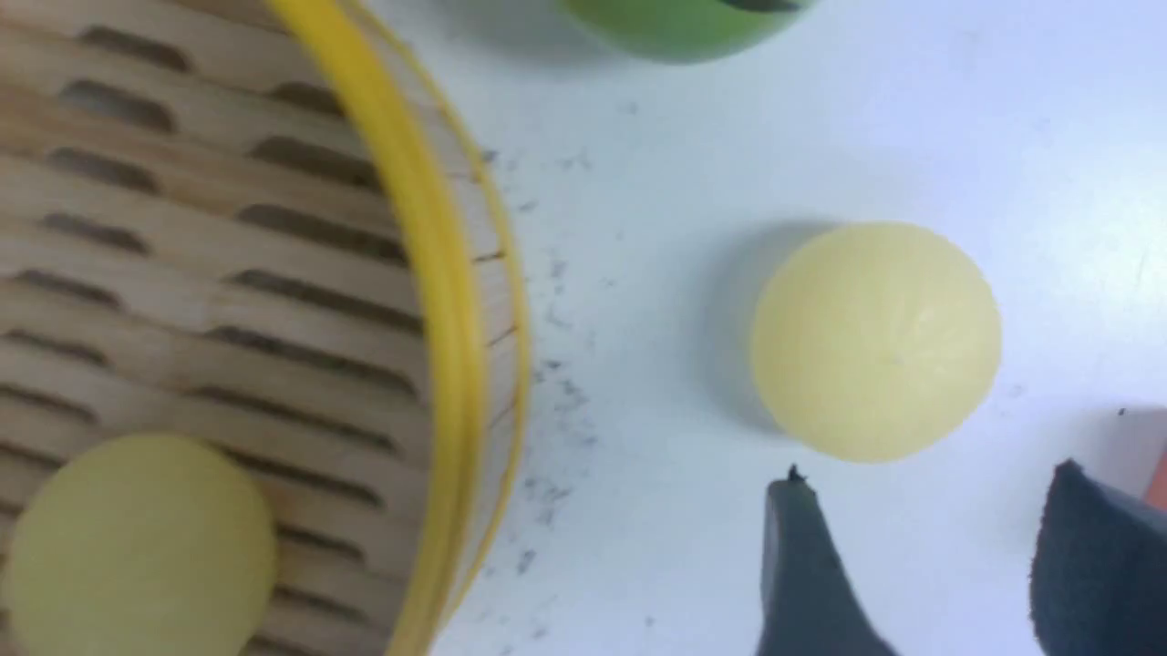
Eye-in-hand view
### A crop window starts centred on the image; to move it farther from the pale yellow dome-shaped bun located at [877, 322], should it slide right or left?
left

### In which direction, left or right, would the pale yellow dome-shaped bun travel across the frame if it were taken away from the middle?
right

